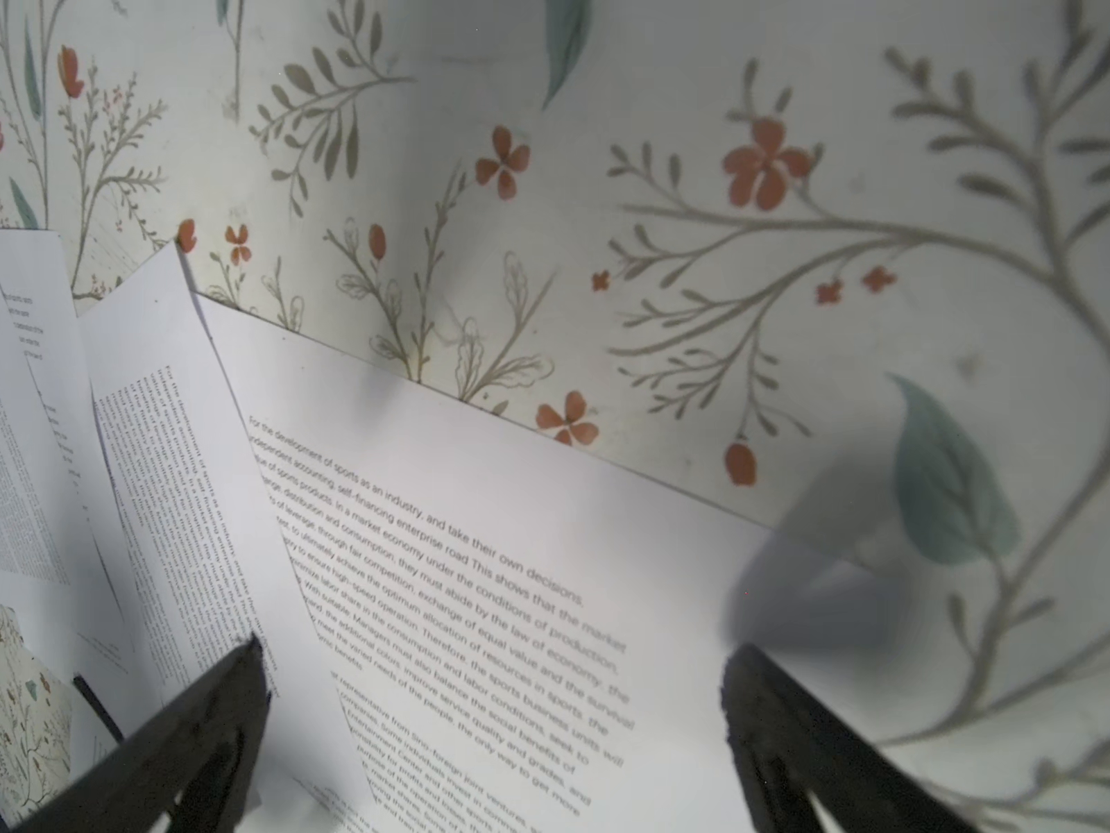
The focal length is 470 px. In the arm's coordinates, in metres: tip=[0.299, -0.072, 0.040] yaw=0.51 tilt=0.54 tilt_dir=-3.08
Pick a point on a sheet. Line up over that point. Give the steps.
Sheet: pixel (204, 533)
Where the gripper would land: (548, 590)
Error right in the picture ~ -0.154 m
Error up in the picture ~ -0.024 m (measured in the arm's xy plane; from this camera angle, the point appears above the landing spot)
Picture right, in the arm's axes = (cos(yaw), sin(yaw)) = (cos(0.51), sin(0.51)) = (0.873, 0.488)
Picture up, in the arm's axes = (-sin(yaw), cos(yaw)) = (-0.488, 0.873)
Move = error right * picture right + error up * picture up = -0.154 * (0.873, 0.488) + (-0.024) * (-0.488, 0.873) = (-0.123, -0.096) m
Goal = tip + move = (0.299, -0.072) + (-0.123, -0.096) = (0.176, -0.168) m
Distance to move = sqrt((-0.123)**2 + (-0.096)**2) = 0.156 m
Already lined up (within 0.02 m)? 0.156 >= 0.02, so no
